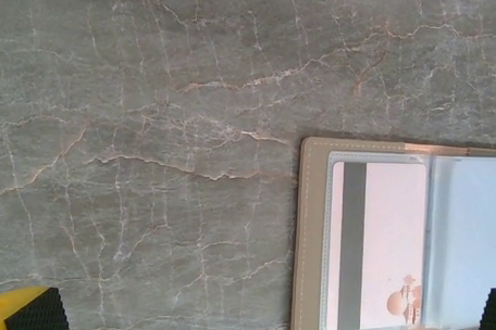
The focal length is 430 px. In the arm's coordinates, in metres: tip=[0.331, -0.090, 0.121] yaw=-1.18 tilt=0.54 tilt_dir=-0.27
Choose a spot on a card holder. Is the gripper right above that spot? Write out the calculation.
Card holder: at (480, 237)
Going straight down, the gripper lands at: (192, 219)
Gap right in the picture: about 0.156 m
Gap up in the picture: about -0.019 m
Picture right, in the arm's axes = (cos(yaw), sin(yaw)) = (cos(-1.18), sin(-1.18)) = (0.381, -0.925)
Picture up, in the arm's axes = (-sin(yaw), cos(yaw)) = (0.925, 0.381)
Move = gap right * picture right + gap up * picture up = 0.156 * (0.381, -0.925) + (-0.019) * (0.925, 0.381) = (0.042, -0.152) m
New position = tip + move = (0.331, -0.090) + (0.042, -0.152) = (0.373, -0.242) m
Length of the move = sqrt(0.042^2 + (-0.152)^2) = 0.158 m
Lined up (within 0.02 m)? 0.158 >= 0.02, so no
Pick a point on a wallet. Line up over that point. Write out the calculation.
Wallet: at (308, 248)
Going straight down, the gripper lands at: (192, 219)
Gap right in the picture: about 0.056 m
Gap up in the picture: about -0.018 m
Picture right, in the arm's axes = (cos(yaw), sin(yaw)) = (cos(-1.18), sin(-1.18)) = (0.381, -0.925)
Picture up, in the arm's axes = (-sin(yaw), cos(yaw)) = (0.925, 0.381)
Move = gap right * picture right + gap up * picture up = 0.056 * (0.381, -0.925) + (-0.018) * (0.925, 0.381) = (0.005, -0.059) m
New position = tip + move = (0.331, -0.090) + (0.005, -0.059) = (0.336, -0.149) m
Length of the move = sqrt(0.005^2 + (-0.059)^2) = 0.059 m
Lined up before moving (within 0.02 m)? 0.059 >= 0.02, so no
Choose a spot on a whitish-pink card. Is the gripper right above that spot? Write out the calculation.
Whitish-pink card: at (387, 237)
Going straight down, the gripper lands at: (192, 219)
Gap right in the picture: about 0.099 m
Gap up in the picture: about -0.015 m
Picture right, in the arm's axes = (cos(yaw), sin(yaw)) = (cos(-1.18), sin(-1.18)) = (0.381, -0.925)
Picture up, in the arm's axes = (-sin(yaw), cos(yaw)) = (0.925, 0.381)
Move = gap right * picture right + gap up * picture up = 0.099 * (0.381, -0.925) + (-0.015) * (0.925, 0.381) = (0.024, -0.097) m
New position = tip + move = (0.331, -0.090) + (0.024, -0.097) = (0.355, -0.187) m
Length of the move = sqrt(0.024^2 + (-0.097)^2) = 0.100 m
Lined up (within 0.02 m)? 0.100 >= 0.02, so no
